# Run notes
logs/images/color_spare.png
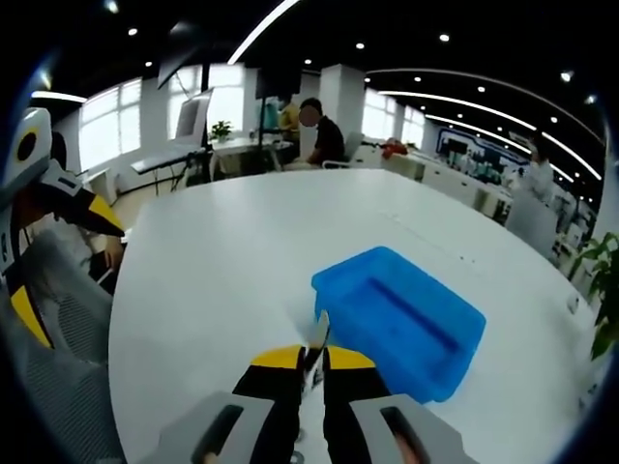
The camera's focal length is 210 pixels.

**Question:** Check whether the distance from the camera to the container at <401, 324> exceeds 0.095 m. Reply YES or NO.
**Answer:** YES

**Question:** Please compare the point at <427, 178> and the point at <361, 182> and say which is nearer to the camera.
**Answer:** the point at <361, 182>

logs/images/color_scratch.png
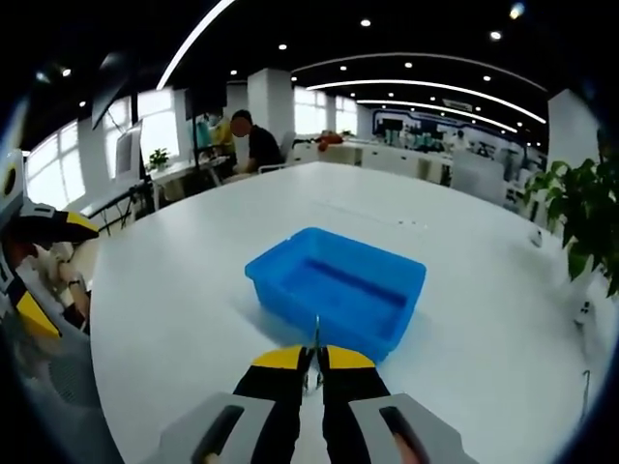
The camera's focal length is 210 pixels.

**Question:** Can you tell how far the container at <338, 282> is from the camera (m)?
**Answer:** 0.26 m

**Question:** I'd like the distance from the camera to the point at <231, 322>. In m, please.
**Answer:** 0.21 m

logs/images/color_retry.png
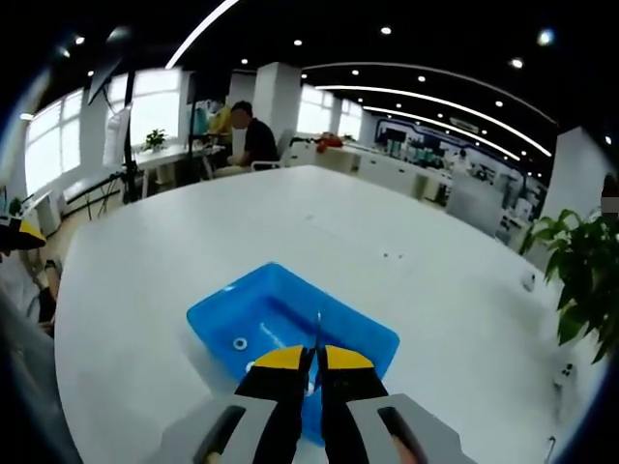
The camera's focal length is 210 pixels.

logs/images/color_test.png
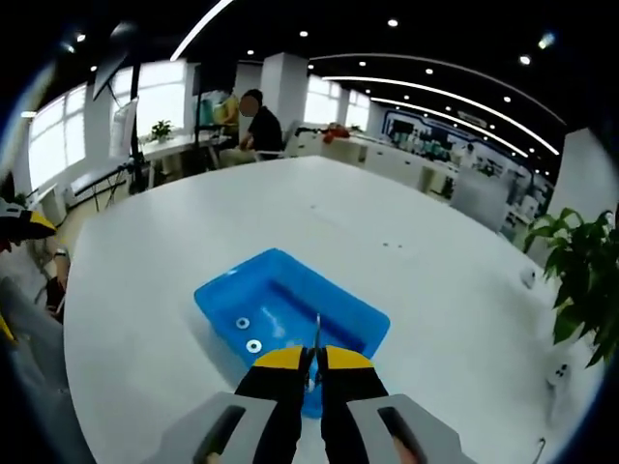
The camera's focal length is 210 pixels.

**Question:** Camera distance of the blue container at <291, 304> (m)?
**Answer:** 0.25 m

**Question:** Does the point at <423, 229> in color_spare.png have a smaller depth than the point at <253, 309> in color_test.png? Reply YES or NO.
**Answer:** NO

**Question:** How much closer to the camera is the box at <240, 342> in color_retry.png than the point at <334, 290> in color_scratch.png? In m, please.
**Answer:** 0.06 m

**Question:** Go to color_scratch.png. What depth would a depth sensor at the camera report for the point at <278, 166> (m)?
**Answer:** 1.83 m

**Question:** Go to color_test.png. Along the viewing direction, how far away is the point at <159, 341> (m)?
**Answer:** 0.17 m

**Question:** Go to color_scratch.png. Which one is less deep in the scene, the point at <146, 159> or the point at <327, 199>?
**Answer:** the point at <327, 199>

